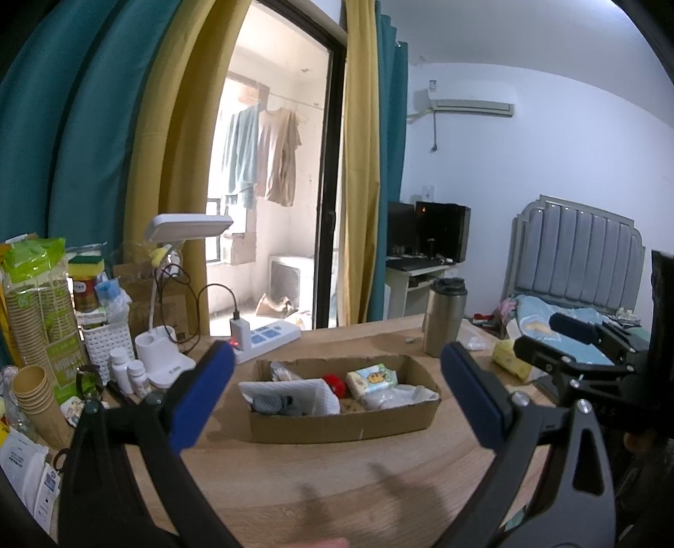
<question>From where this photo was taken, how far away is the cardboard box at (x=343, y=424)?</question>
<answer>In camera coordinates, the cardboard box at (x=343, y=424) has a depth of 11.0 inches.</answer>
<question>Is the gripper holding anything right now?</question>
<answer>No, the gripper's jaws are open and not holding anything.</answer>
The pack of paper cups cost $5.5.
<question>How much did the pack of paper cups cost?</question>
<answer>$5.5</answer>
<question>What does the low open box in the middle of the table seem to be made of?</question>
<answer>Brown cardboard</answer>
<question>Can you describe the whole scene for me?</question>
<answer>This is a bedroom seen from behind a wooden table that holds a low open box of small items, a lamp, a power strip, paper cups and a tumbler. Teal and yellow curtains frame a glass door, with clothes hanging in the bright area beyond it. On the right are a bed with a grey headboard, a dark monitor and a wall-mounted air conditioner.</answer>
